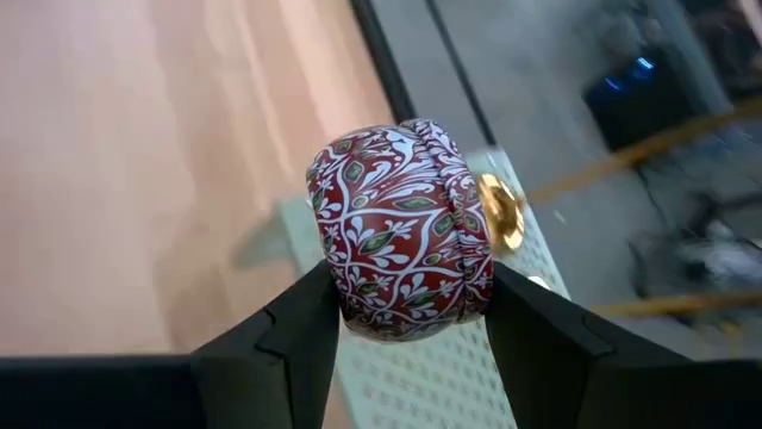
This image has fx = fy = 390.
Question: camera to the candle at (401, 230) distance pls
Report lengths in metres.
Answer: 0.085 m

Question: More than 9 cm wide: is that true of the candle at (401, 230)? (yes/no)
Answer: no

